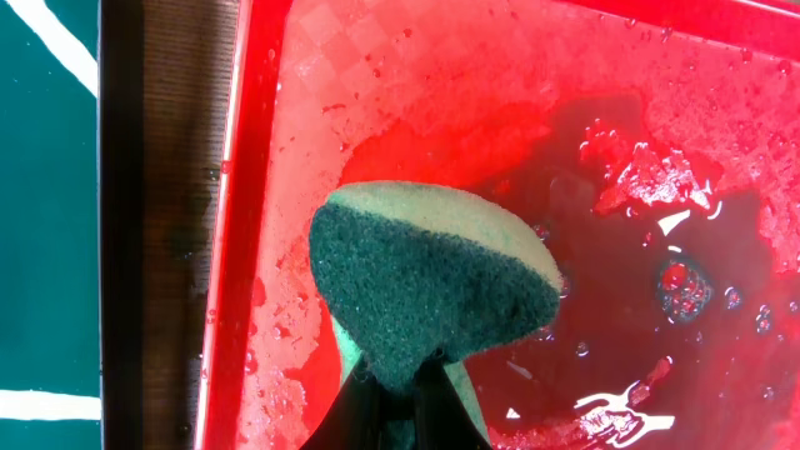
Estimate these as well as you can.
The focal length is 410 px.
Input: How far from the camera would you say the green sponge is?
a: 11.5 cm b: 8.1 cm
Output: b
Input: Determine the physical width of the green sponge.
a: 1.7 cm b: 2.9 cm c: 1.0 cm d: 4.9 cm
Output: d
